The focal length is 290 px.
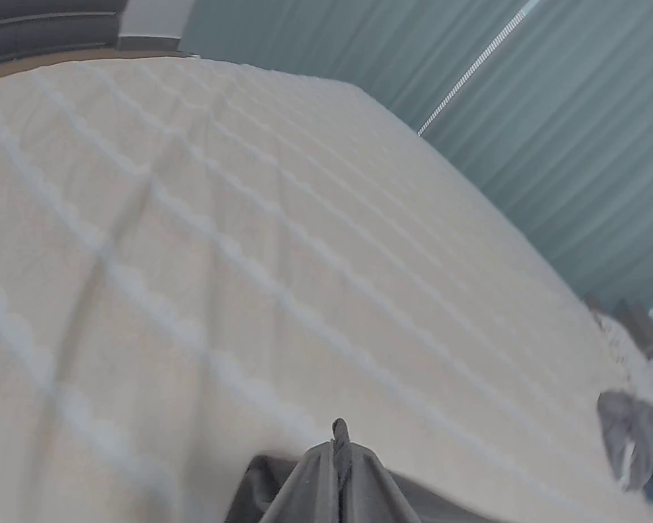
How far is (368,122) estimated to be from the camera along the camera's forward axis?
781mm

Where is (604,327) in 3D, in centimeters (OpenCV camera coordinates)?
(134.8, 27.4, 104.7)

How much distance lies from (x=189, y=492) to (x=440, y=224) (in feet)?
1.77

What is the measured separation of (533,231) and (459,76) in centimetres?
89.4

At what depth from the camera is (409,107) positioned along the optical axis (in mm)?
1417

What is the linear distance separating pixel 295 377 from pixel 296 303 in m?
0.06

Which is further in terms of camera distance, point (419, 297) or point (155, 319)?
point (419, 297)

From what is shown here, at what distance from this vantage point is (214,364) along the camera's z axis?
167mm

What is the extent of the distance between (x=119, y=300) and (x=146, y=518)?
4.90 inches

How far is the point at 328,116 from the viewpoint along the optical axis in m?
0.62

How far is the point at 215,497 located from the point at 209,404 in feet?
0.17

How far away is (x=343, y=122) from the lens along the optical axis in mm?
646

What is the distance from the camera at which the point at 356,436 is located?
7.10 inches

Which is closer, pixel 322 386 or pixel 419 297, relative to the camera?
pixel 322 386

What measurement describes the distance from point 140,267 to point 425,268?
0.33 m

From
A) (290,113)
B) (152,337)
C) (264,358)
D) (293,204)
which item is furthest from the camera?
(290,113)

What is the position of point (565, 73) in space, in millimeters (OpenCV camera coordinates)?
(1123, -949, 1037)

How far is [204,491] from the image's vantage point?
0.383ft

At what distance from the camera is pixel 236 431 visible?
147mm

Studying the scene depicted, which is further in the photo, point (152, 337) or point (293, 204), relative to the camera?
point (293, 204)

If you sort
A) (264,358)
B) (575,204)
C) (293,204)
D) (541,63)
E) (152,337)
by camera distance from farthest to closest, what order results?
(575,204) → (541,63) → (293,204) → (264,358) → (152,337)

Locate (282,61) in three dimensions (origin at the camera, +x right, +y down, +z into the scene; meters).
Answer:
(-0.269, -1.215, 1.613)

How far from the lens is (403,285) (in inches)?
13.01
